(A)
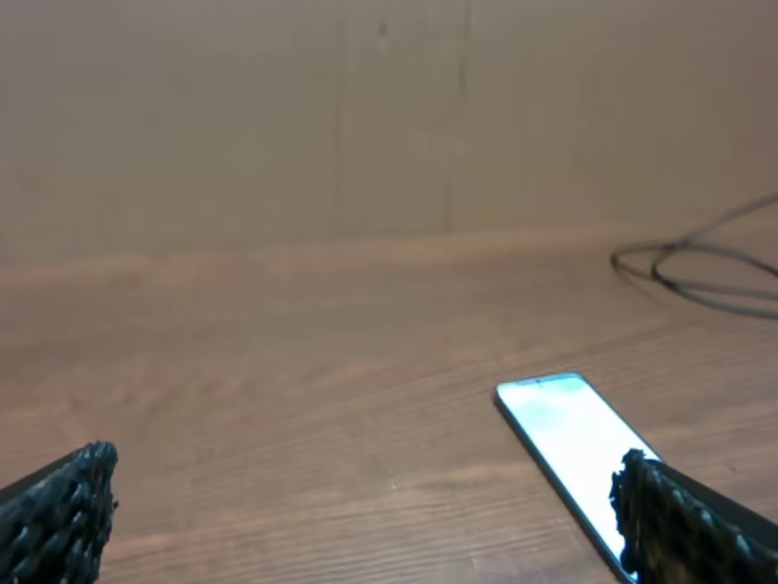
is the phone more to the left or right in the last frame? right
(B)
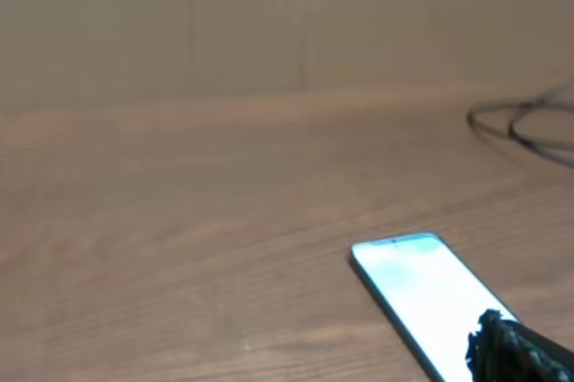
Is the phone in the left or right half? right
